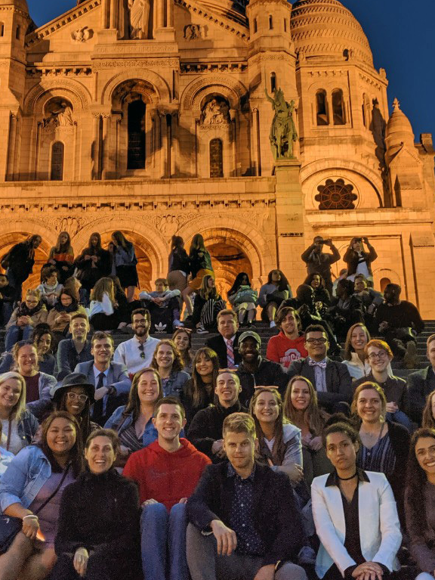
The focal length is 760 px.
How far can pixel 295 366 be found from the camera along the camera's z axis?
7.80 metres

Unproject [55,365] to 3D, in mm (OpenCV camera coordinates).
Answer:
(-1909, 885, 8999)

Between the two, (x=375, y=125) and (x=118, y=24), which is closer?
(x=118, y=24)

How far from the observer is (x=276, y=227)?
23554 mm

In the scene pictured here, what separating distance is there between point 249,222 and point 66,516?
19.2 metres

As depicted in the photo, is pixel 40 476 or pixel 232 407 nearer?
pixel 40 476

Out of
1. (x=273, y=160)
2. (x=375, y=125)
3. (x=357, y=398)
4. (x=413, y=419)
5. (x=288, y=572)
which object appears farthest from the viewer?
(x=375, y=125)

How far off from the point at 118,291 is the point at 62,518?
360 inches

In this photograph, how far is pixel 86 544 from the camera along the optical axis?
494 cm

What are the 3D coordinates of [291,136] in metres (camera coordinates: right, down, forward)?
(2.35, -4.86, 23.99)

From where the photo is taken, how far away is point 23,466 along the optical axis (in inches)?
211

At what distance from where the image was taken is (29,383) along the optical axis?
7495 mm

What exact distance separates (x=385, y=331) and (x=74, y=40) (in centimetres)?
2103

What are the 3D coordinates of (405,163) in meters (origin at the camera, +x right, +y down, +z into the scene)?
(8.40, -5.66, 34.10)

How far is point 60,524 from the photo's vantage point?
495 cm

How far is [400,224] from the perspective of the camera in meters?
28.6

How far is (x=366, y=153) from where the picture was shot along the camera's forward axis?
3557cm

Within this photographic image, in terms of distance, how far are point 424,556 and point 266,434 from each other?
1485 mm

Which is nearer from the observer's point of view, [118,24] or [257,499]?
[257,499]

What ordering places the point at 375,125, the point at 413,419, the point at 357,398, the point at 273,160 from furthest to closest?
the point at 375,125, the point at 273,160, the point at 413,419, the point at 357,398

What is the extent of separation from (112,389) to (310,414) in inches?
82.7

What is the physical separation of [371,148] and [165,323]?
25204 millimetres

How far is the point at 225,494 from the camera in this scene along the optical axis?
5224 mm
